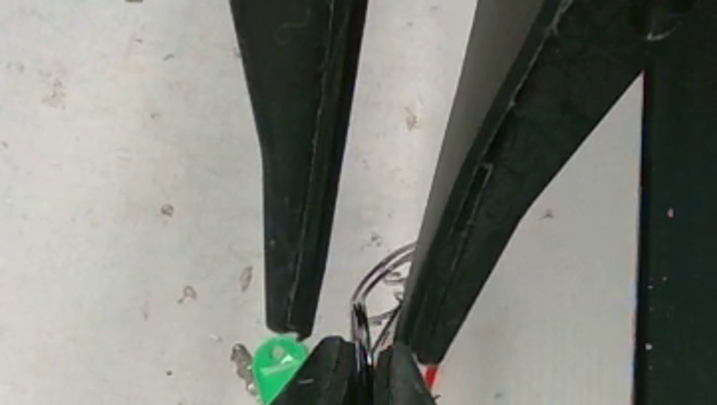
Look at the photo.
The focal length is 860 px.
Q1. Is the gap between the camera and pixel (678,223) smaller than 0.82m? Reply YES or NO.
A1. YES

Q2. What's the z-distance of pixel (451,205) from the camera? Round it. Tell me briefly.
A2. The photo places pixel (451,205) at a depth of 0.14m.

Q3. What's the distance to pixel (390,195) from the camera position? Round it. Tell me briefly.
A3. Pixel (390,195) sits 0.36m from the camera.

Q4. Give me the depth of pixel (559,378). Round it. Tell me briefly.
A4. In camera coordinates, pixel (559,378) has a depth of 0.33m.

